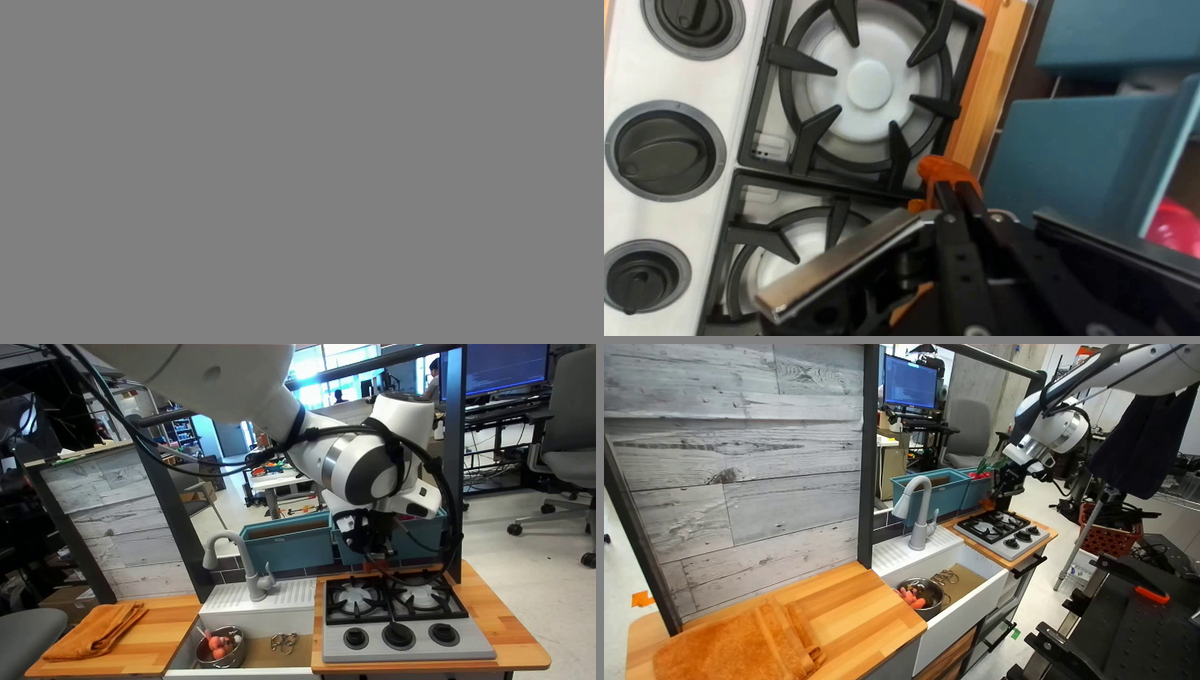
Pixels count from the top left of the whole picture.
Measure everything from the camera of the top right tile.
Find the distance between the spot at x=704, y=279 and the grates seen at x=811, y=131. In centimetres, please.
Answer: 11.9
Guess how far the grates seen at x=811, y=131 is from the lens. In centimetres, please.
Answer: 20.1
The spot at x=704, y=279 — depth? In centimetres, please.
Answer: 21.8
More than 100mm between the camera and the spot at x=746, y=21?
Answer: yep
